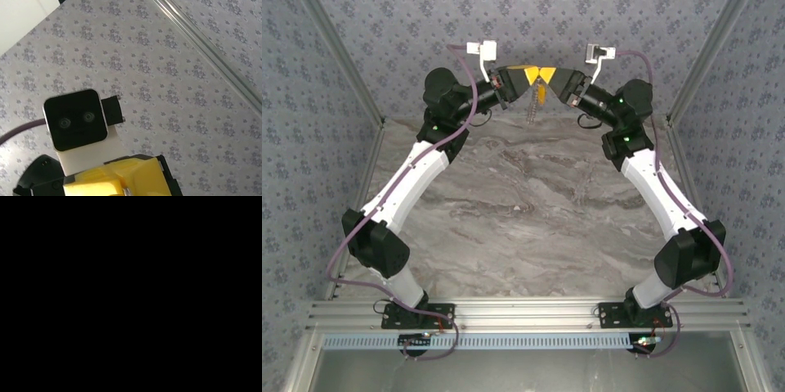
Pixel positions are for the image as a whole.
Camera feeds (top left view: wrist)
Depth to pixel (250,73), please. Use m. Maybe 0.711 metres.
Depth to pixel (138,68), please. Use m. Maybe 0.771 metres.
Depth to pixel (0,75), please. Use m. Maybe 0.740 metres.
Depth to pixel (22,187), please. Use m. Maybe 0.230 metres.
